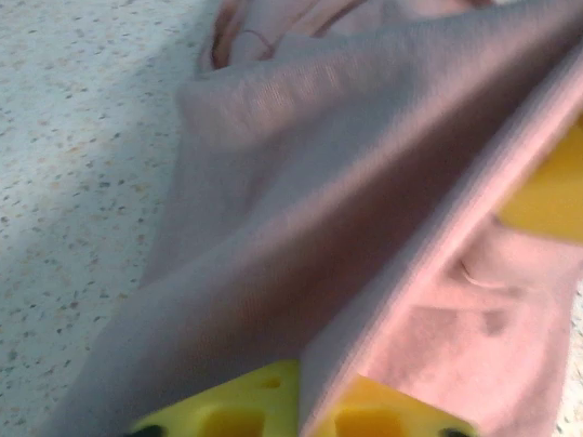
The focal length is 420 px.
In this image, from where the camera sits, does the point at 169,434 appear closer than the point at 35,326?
Yes

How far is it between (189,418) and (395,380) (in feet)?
0.394

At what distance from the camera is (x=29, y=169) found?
0.199 meters

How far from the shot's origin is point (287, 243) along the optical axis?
0.093 m

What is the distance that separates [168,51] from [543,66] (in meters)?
0.219

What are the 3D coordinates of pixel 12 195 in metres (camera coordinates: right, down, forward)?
(-0.128, -0.011, 0.192)

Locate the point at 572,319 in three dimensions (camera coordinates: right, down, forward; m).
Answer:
(0.168, 0.060, 0.245)

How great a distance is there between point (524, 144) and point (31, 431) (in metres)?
0.193

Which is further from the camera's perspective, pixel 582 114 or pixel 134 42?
pixel 134 42

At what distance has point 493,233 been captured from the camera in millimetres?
106

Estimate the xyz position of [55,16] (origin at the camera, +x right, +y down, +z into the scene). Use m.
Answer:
(-0.129, -0.110, 0.232)

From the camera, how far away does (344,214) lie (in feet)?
0.285

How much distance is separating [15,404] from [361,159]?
0.557 ft

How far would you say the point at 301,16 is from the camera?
0.783 feet

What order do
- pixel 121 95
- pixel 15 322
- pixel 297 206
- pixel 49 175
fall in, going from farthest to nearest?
pixel 121 95 > pixel 49 175 > pixel 15 322 > pixel 297 206

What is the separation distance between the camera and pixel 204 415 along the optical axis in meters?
0.068

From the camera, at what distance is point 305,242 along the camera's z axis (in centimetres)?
9.2

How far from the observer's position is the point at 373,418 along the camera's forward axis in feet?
0.229

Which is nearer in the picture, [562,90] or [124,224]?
[562,90]

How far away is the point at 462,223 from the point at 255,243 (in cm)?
4.7

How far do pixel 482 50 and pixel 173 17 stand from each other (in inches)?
8.98

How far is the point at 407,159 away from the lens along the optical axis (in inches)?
3.14

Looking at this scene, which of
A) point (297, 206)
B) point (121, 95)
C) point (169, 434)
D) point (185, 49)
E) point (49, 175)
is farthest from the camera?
point (185, 49)
